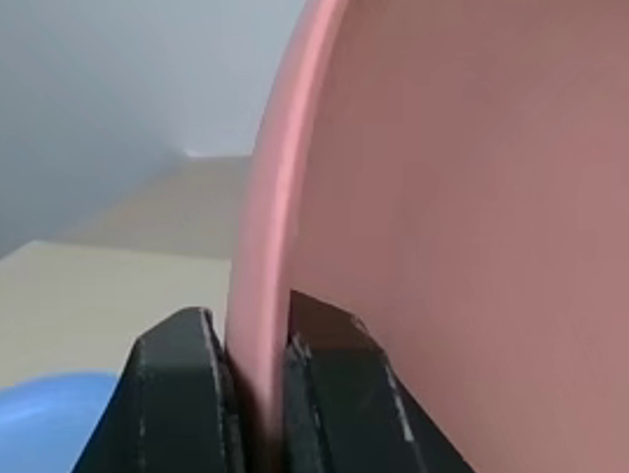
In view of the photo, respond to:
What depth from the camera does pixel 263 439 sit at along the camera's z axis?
76 millimetres

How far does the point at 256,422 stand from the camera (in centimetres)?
7.7

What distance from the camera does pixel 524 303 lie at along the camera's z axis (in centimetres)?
14.6

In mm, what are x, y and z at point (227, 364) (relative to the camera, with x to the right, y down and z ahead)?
(-8, 11, 81)

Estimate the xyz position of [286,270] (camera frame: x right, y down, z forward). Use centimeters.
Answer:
(-0.3, 0.3, 8.1)

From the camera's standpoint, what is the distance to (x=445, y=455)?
0.070 meters

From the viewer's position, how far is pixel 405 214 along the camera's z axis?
127mm

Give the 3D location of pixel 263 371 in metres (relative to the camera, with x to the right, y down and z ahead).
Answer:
(-0.004, 0.011, 0.078)

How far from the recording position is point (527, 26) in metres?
0.150

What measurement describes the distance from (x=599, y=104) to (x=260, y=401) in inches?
4.24

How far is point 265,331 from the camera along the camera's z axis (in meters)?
0.079

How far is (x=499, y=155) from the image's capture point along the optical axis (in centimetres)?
14.7

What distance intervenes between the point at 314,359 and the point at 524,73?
0.090 meters

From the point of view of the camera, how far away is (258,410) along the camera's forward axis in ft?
0.254
